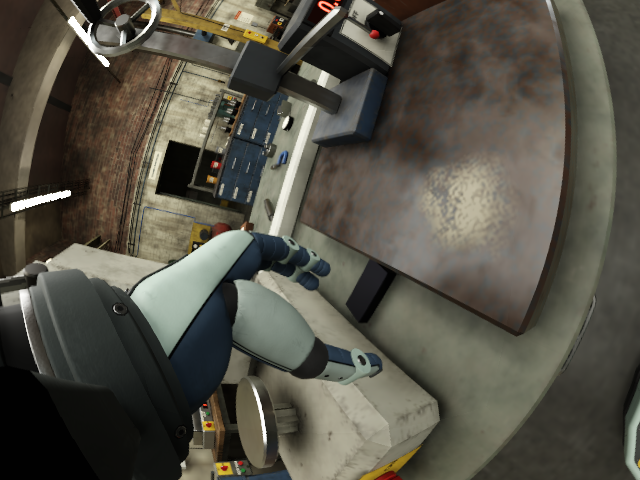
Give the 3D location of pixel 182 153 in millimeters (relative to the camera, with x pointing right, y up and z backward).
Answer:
(-5097, 3206, -7769)

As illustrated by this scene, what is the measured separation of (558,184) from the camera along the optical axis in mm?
99

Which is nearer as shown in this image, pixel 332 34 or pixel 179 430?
pixel 179 430

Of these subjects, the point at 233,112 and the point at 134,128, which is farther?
the point at 134,128

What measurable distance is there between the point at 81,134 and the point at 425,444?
651.1cm

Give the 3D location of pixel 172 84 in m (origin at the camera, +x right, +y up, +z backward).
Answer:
(-3.127, 3.296, -3.834)

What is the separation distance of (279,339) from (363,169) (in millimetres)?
247

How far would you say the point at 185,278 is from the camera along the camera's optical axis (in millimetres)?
66

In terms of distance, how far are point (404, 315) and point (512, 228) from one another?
6.59 inches

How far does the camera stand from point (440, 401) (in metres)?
0.19

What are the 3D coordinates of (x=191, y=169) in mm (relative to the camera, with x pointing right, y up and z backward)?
(-4800, 2634, -8092)

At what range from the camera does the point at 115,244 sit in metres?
4.15

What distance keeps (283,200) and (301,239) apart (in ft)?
0.33

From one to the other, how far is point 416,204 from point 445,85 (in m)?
0.13

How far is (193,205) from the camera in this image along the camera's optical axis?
4.83m

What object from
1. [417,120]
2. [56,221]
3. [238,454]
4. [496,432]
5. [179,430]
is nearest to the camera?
[179,430]

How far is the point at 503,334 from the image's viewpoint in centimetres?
16.0

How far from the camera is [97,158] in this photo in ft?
11.52

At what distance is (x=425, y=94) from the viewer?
210mm

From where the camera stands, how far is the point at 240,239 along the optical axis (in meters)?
0.11

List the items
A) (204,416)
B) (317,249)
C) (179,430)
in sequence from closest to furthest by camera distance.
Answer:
(179,430) < (317,249) < (204,416)

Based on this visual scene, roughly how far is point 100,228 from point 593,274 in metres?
6.31
